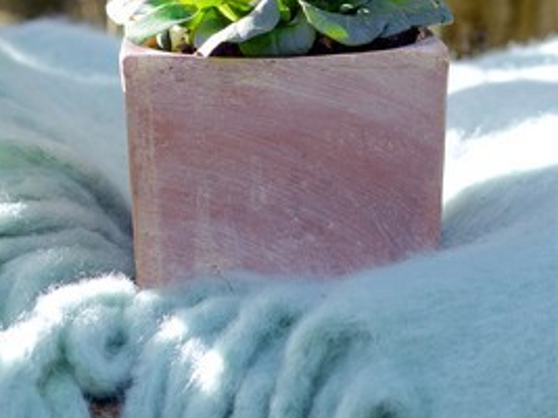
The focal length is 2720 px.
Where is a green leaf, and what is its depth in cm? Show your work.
Position in the image: (379, 17)
Edge pixels: (312, 24), (450, 11)
Size in pixels = √((450 - 312)² + (24 - 11)²) = 139 px
True size ≈ 5.6 cm
Depth = focal length × true size / size in pixels = 2720 × 5.6 / 139 = 109.6 cm
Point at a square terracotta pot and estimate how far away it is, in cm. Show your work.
Position in the image: (285, 161)
Edge pixels: (130, 170), (444, 145)
Size in pixels = √((444 - 130)² + (170 - 145)²) = 315 px
True size ≈ 12.5 cm
Depth = focal length × true size / size in pixels = 2720 × 12.5 / 315 = 107.9 cm
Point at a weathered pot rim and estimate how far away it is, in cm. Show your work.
Position in the image: (320, 59)
Edge pixels: (120, 55), (446, 55)
Size in pixels = 446 - 120 = 326 px
True size ≈ 13.0 cm
Depth = focal length × true size / size in pixels = 2720 × 13.0 / 326 = 108.5 cm
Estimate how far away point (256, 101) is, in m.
1.069
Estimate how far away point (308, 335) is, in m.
1.013
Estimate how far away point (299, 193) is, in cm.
107.8
